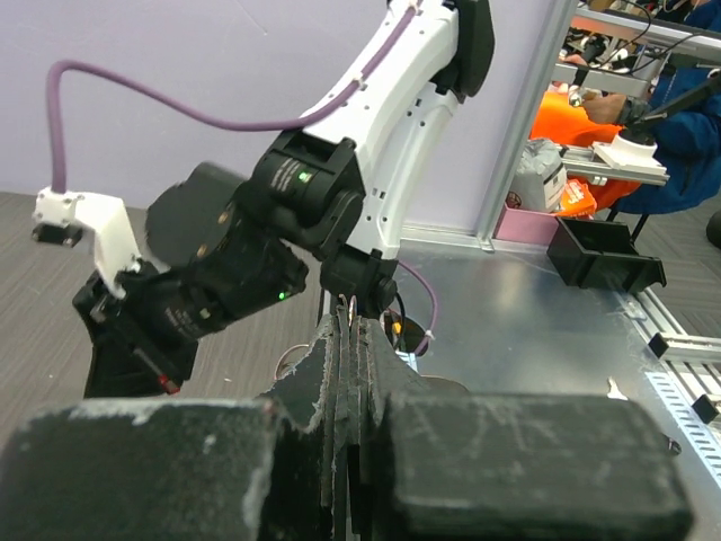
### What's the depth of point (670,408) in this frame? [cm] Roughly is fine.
About 57 cm.

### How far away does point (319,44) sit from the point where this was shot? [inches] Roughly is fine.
It's about 26 in away.

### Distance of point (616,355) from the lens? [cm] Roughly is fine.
It's about 65 cm away.

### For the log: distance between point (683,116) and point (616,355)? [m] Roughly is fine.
About 0.86 m apart.

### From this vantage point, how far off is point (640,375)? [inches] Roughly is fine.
That's 24 in.

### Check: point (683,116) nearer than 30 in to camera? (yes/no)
no

